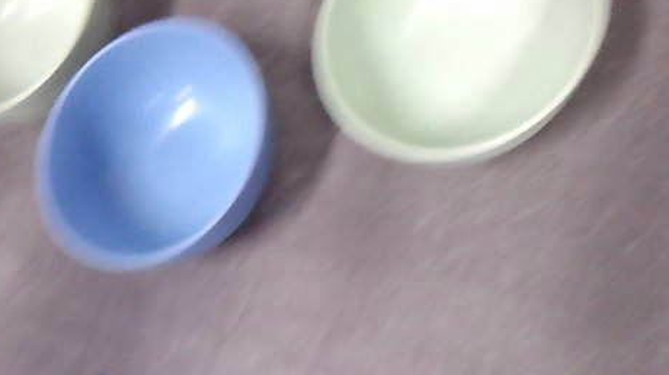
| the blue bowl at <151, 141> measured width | 14.0 cm |
